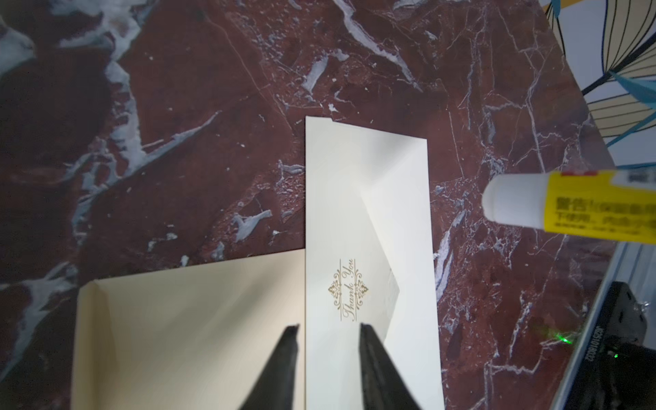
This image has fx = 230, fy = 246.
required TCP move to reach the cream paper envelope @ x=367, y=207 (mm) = right: 31, up: 7, forward: 93
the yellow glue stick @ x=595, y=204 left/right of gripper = right
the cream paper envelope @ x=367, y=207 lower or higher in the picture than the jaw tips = higher
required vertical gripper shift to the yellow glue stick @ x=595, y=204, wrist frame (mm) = up: 50
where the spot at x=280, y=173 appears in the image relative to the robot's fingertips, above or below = above
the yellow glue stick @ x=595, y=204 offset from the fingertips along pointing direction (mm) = 14
